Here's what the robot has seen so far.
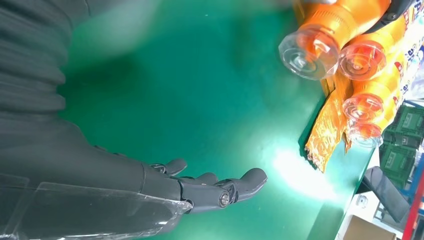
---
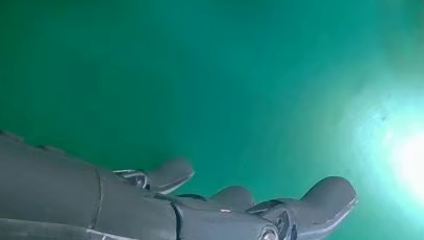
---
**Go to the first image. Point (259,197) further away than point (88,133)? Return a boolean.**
true

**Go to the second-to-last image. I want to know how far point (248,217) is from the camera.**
32.6 cm

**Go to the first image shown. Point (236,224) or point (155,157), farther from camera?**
point (236,224)

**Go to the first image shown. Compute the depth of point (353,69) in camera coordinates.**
36.0 cm

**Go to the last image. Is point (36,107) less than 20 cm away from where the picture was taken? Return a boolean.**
true

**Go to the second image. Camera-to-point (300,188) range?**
26.4 cm

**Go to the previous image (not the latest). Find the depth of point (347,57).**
35.3 cm

